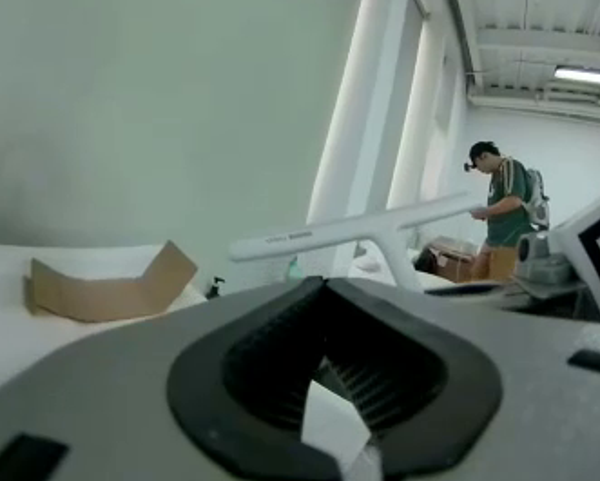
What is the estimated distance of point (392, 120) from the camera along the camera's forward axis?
159.1 cm

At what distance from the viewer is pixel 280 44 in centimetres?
76.9

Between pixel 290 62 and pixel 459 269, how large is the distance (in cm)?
239.0

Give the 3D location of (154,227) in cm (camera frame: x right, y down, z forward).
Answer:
(-41.1, -1.9, 75.4)

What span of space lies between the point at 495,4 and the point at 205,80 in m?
2.387

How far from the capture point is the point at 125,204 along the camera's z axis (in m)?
0.662

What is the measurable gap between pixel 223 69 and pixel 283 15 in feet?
1.034

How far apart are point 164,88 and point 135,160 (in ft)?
0.658

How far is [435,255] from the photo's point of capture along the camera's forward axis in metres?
2.547

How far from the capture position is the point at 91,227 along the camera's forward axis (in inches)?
24.35

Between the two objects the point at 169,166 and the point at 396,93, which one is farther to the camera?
the point at 396,93

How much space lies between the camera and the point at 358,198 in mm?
1227

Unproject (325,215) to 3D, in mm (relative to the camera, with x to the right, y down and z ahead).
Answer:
(114, -112, 1250)

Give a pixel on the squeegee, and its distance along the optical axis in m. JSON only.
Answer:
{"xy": [345, 227], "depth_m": 0.219}

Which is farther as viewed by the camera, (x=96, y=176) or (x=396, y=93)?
(x=396, y=93)

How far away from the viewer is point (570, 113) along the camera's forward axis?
2023 mm

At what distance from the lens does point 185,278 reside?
1.633 feet

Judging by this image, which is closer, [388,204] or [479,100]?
[388,204]
